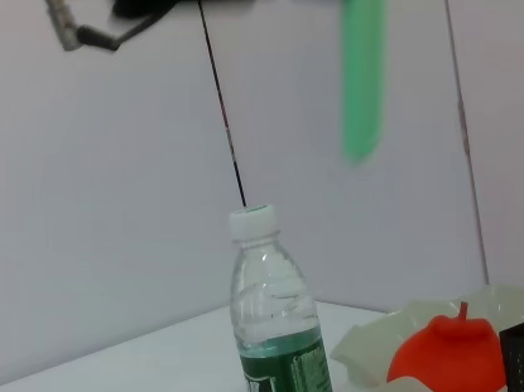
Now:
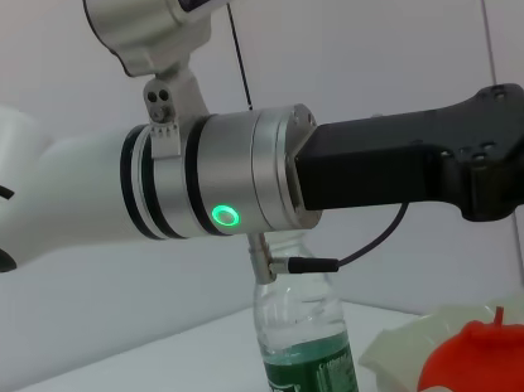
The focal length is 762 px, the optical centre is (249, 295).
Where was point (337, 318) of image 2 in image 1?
[311, 313]
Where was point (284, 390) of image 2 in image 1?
[260, 382]
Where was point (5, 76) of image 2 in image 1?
out of view
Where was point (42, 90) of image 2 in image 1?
[17, 90]
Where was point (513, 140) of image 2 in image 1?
moved
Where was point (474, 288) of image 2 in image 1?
[440, 285]
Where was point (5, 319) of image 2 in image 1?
out of view
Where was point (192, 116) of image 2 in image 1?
moved
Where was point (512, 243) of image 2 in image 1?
[475, 243]
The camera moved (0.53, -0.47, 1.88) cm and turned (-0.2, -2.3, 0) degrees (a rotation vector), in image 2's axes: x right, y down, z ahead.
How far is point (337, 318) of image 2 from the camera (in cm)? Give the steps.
In image 1: (311, 313)
Lens distortion: small
Without the rotation = (311, 313) rotated by (0.2, 2.3, 0) degrees = (342, 310)
Shift in y = 310 - 318 = -8 px, too small to triangulate
Estimated depth ≈ 49.6 cm
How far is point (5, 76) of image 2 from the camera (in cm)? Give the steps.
In image 1: out of view, so can't triangulate
Estimated depth ≈ 83.9 cm
